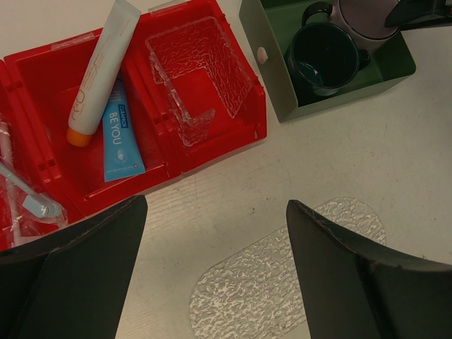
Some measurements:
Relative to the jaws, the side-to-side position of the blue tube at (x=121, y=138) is 11.5 cm to the left.
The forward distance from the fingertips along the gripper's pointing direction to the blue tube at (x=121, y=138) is 14.8 cm.
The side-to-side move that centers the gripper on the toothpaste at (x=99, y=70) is 13.1 cm to the left.
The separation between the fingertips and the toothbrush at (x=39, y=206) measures 21.1 cm.
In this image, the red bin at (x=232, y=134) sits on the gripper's right.
